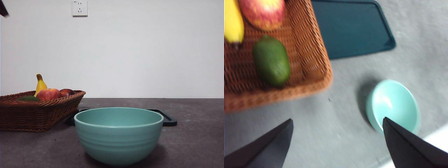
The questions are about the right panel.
To line the gripper up with the dark green avocado located at x=271, y=61 in its own frame, it must move 18mm up.
To aim the arm at the yellow banana located at x=233, y=20, jog it 164mm to the left and 77mm up.
Centering the tool tip on the red apple located at x=262, y=13 calls for a sideways translation of 122mm to the left.
Lining up the fingers on the brown wicker basket located at x=308, y=53 means moving them 59mm to the left and 20mm up.
For alignment with the dark green avocado located at x=271, y=61, the direction of travel is left.
